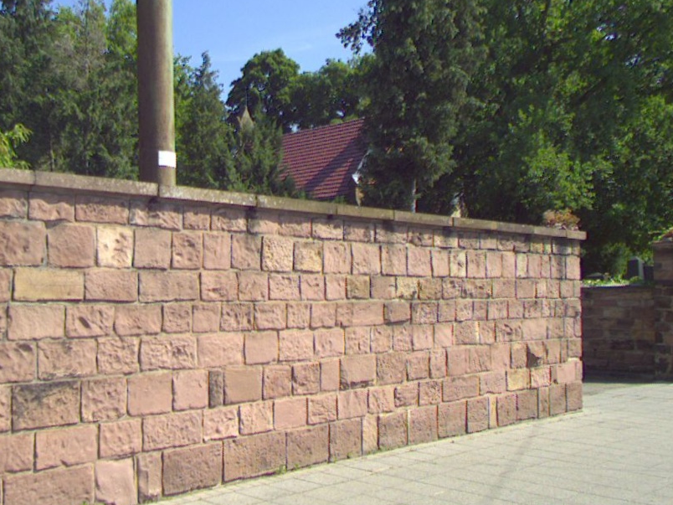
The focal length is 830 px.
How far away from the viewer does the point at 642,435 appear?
8239mm

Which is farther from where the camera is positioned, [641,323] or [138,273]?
[641,323]

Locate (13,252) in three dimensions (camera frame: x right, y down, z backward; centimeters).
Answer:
(-178, -1, -437)

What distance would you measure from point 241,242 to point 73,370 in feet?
5.32

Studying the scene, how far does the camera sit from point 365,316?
6.88 metres

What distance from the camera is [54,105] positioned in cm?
2441

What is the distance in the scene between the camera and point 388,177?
19.0 metres

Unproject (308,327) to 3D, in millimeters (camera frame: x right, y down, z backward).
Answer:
(-224, 545, -6323)

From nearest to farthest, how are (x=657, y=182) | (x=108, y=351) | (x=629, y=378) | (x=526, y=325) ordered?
1. (x=108, y=351)
2. (x=526, y=325)
3. (x=629, y=378)
4. (x=657, y=182)

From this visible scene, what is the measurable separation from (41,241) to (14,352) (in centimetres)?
63

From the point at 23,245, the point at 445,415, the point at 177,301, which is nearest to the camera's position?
the point at 23,245

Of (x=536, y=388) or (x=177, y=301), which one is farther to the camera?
(x=536, y=388)

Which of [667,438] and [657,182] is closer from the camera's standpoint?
[667,438]

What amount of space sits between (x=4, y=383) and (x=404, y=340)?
3834mm

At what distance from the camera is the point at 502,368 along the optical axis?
856 centimetres

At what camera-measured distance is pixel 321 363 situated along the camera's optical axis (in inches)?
253

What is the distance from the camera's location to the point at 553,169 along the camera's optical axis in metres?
27.2

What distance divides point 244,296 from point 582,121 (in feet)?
83.4

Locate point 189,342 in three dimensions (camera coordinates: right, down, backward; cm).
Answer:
(-96, 57, -537)

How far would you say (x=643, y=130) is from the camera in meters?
34.5

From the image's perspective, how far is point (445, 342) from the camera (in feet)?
25.6

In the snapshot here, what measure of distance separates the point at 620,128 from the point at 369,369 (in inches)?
1002

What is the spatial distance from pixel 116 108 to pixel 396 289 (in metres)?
19.1
